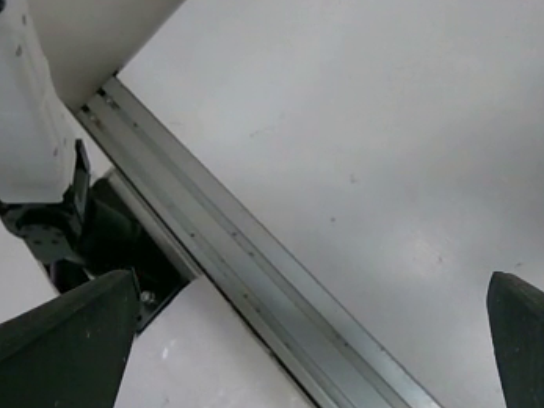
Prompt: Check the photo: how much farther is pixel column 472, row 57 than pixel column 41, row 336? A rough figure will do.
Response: It's 410 mm farther away.

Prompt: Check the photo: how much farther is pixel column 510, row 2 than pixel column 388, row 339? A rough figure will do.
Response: It's 75 mm farther away.

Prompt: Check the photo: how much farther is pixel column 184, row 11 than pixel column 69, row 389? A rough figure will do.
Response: It's 666 mm farther away.

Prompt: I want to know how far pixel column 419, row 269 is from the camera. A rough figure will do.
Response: Somewhere near 457 mm.

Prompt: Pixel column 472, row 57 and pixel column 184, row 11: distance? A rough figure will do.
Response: My estimate is 404 mm.

